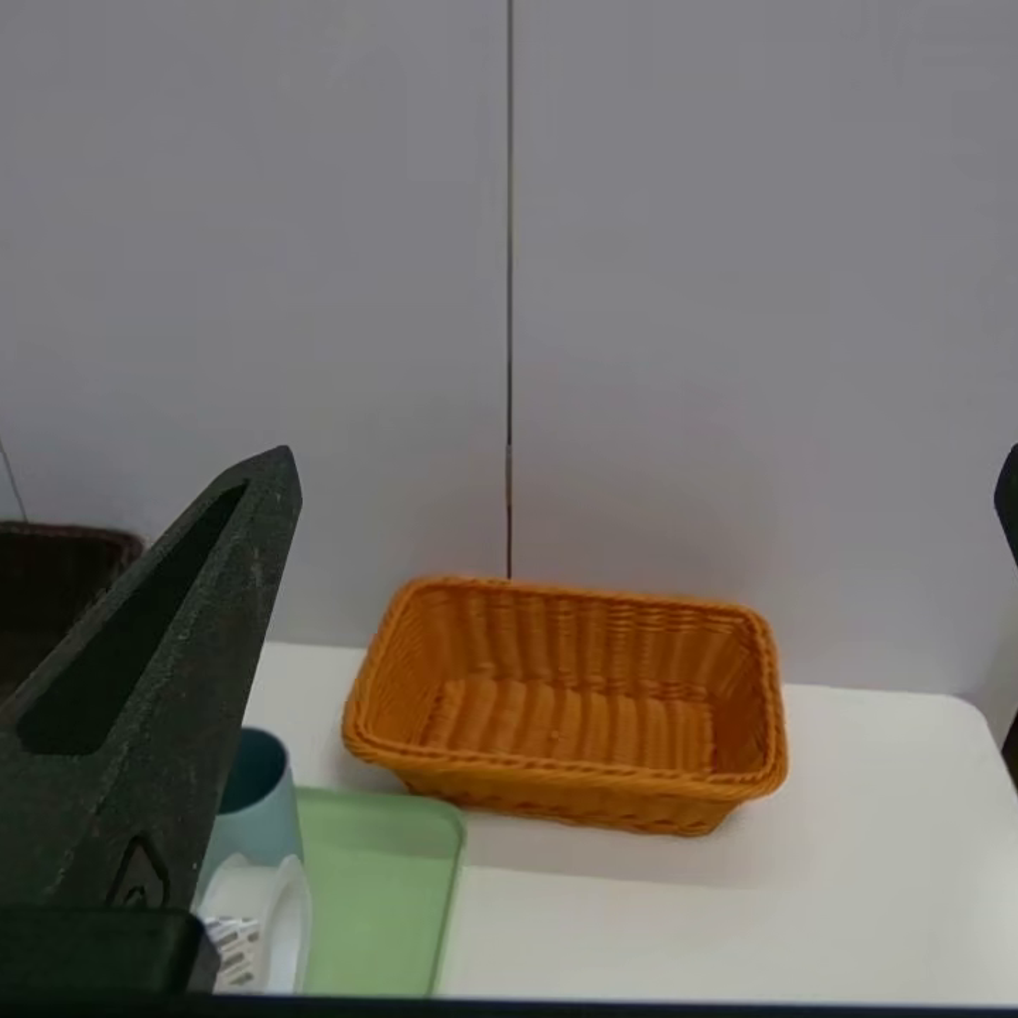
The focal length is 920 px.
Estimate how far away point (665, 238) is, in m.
0.57
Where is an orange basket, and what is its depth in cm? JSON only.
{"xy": [569, 700], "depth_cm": 73.8}
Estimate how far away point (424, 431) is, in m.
0.67
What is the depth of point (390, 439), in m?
0.68
